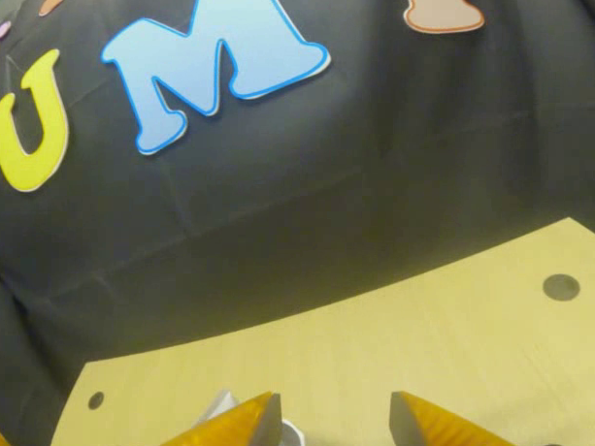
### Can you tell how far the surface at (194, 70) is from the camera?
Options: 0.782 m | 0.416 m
0.416 m

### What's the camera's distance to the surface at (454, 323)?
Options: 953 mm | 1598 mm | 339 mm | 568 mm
339 mm

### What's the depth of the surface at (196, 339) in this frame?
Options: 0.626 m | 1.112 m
0.626 m

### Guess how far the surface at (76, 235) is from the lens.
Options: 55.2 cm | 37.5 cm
55.2 cm

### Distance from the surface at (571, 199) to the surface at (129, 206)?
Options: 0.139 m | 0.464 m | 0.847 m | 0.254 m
0.847 m

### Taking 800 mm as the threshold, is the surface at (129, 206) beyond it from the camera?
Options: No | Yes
No

